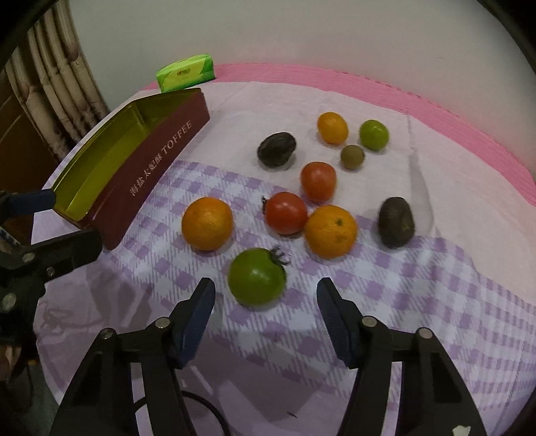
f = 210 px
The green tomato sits 114 millimetres from the camera.
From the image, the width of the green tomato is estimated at 36 millimetres.
